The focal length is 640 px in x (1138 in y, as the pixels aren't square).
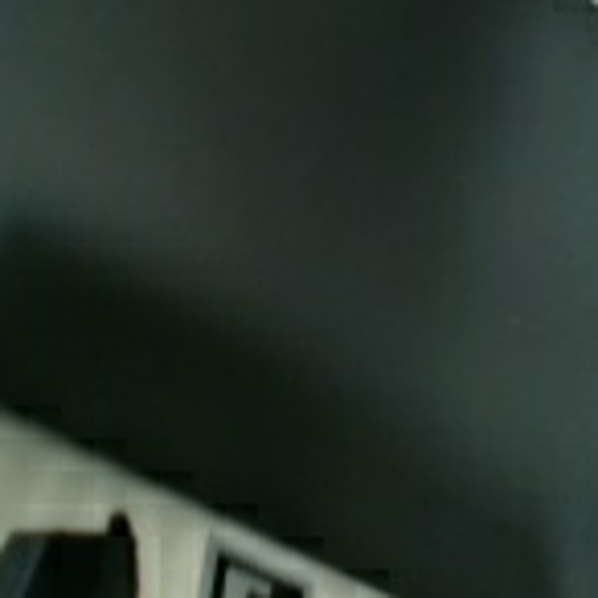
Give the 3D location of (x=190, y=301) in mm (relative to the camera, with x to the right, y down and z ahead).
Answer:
(-24, 0, 144)

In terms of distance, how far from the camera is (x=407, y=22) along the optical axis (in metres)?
0.131

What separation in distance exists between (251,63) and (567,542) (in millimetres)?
98

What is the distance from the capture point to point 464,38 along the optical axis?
0.131 meters

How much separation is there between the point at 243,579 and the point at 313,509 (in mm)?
18

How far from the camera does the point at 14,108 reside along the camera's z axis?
0.451 feet

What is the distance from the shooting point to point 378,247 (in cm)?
14.1

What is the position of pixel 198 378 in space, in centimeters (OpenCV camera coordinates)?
(-2.2, 1.0, 14.8)

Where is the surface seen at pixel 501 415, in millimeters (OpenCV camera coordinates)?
(47, 15, 147)

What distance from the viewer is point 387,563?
0.509 feet

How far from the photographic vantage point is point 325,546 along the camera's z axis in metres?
0.155

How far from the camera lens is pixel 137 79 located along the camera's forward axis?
0.136m

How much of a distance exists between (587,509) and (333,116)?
0.267 ft

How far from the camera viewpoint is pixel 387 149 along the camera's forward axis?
13.6cm

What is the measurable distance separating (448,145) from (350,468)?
0.157 ft

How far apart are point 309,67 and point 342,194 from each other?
17mm

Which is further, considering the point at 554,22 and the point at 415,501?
the point at 415,501

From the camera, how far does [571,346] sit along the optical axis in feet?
0.471

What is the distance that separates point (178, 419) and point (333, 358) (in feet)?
0.117
